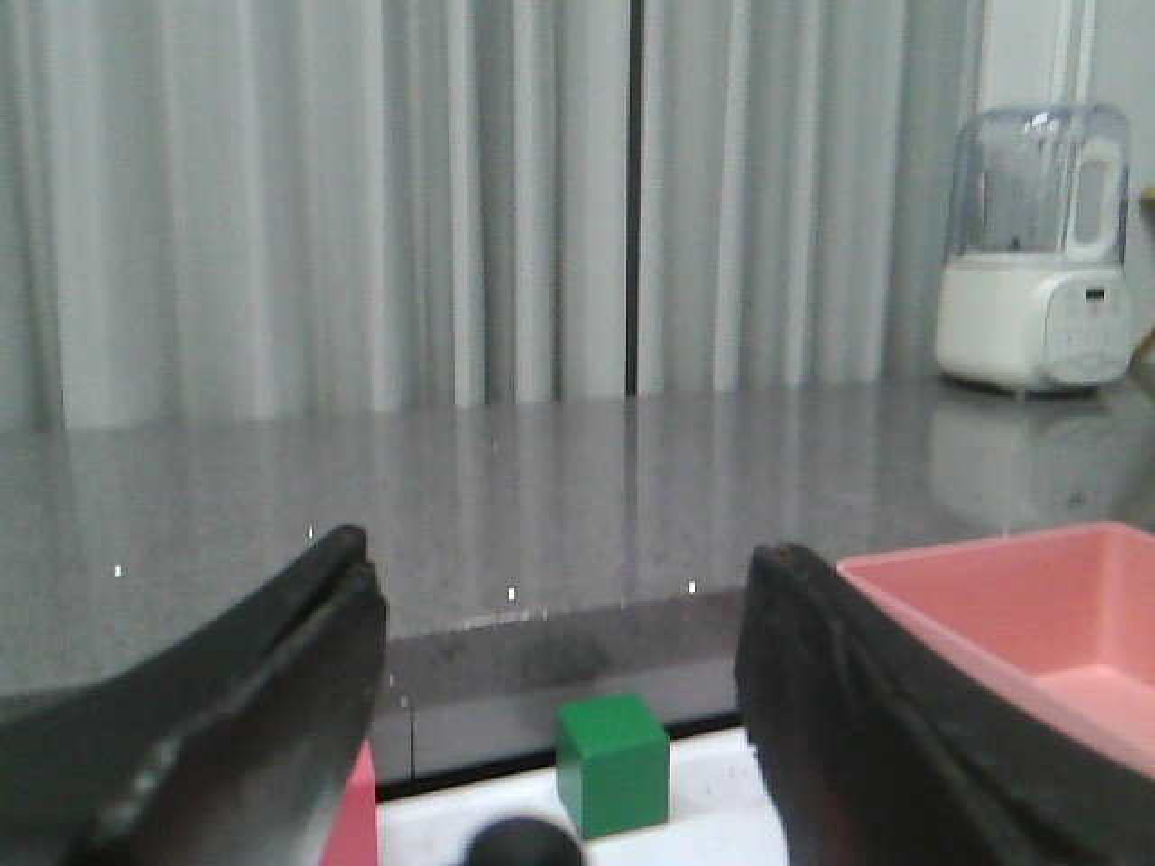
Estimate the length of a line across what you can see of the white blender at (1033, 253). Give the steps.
Physical size ≈ 38.6 cm
Opposite edges: (1033, 109), (1033, 390)
Size in the image = 390 - 109 = 281 px
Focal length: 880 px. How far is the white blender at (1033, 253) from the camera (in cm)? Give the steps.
Depth = focal length × physical size / size in the image = 880 × 38.6 / 281 = 120.9 cm
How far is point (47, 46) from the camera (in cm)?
93.0
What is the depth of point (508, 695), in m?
0.512
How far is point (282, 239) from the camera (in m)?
1.046
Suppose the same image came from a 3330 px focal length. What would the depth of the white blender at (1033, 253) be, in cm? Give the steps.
Depth = focal length × physical size / size in the image = 3330 × 38.6 / 281 = 457.4 cm
